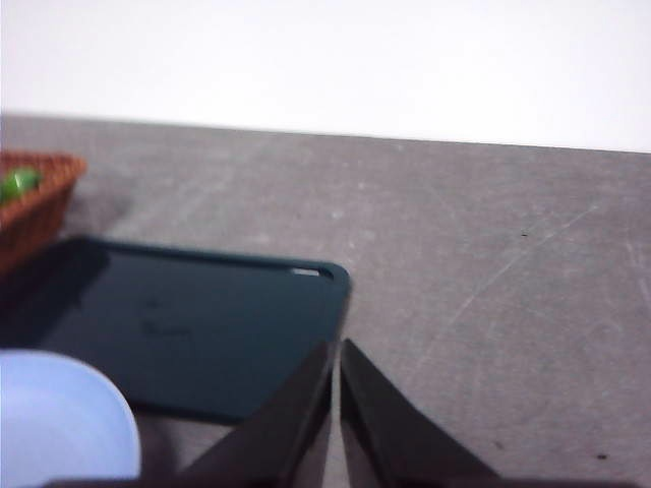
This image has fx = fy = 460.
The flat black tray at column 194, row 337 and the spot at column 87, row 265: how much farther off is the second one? around 0.076 m
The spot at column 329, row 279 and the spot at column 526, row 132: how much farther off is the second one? around 0.301 m
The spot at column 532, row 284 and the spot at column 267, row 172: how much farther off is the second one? around 0.211 m
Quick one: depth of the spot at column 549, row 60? around 0.625 m
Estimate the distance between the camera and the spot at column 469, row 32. around 0.625 m
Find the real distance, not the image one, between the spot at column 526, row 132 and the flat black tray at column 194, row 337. around 0.569 m
